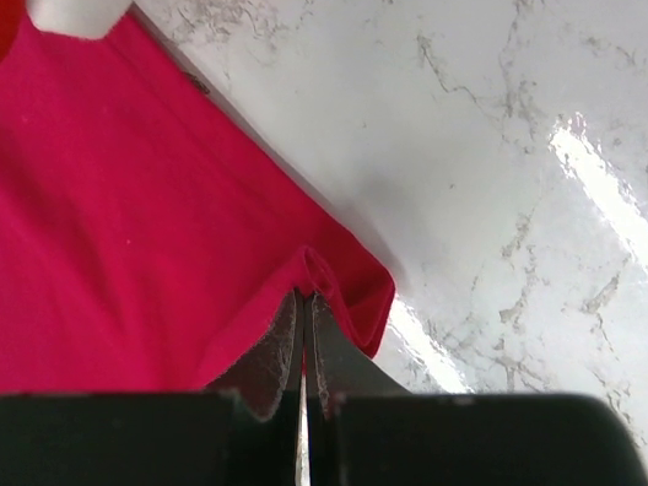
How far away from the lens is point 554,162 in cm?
15.8

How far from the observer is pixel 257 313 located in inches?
8.39

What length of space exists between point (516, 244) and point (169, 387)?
175 millimetres

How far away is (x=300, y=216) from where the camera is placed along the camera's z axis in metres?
0.19

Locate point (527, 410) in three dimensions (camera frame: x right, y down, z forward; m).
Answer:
(0.014, 0.012, 0.034)

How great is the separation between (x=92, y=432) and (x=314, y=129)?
16.0 cm

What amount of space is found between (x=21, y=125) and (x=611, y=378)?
0.27m

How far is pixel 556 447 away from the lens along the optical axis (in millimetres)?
32

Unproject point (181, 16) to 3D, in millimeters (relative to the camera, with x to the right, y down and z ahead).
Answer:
(-57, -90, 187)

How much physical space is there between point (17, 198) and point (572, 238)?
0.804 feet

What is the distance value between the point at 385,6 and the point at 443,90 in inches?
1.36

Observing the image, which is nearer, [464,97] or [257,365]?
[257,365]

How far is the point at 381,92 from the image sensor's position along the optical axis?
0.17m

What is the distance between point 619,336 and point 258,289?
5.48 inches

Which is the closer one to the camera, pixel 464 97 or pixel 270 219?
pixel 464 97

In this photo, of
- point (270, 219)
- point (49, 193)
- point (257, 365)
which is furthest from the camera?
point (49, 193)

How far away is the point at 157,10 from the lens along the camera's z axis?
7.45 inches

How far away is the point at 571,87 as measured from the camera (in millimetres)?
151

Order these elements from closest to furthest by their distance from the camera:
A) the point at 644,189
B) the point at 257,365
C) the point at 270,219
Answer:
the point at 257,365
the point at 644,189
the point at 270,219

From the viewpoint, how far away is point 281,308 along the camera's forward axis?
13.0 centimetres

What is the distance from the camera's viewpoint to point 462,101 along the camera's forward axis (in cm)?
16.2

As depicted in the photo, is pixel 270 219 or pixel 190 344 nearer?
pixel 270 219

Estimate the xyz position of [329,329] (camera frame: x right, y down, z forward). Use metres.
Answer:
(0.001, 0.020, 0.112)
